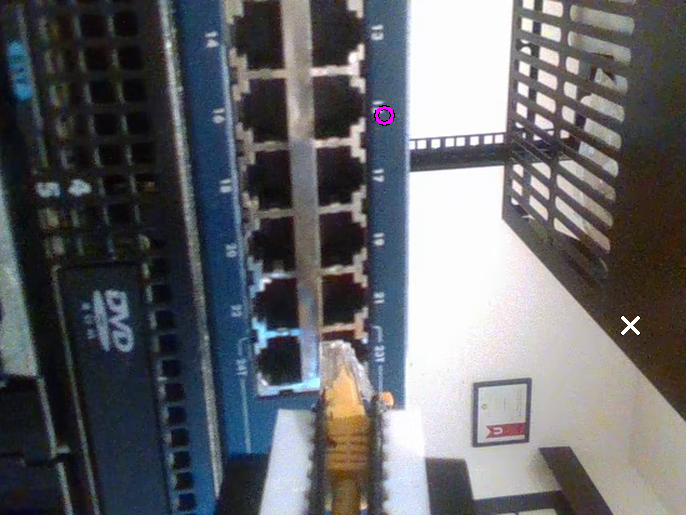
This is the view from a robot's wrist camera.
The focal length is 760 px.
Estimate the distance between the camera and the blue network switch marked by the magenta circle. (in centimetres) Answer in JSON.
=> {"answer_cm": 15.3}
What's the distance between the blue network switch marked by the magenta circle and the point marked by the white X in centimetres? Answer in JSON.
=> {"answer_cm": 29.7}
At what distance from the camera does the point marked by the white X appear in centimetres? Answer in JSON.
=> {"answer_cm": 40.4}
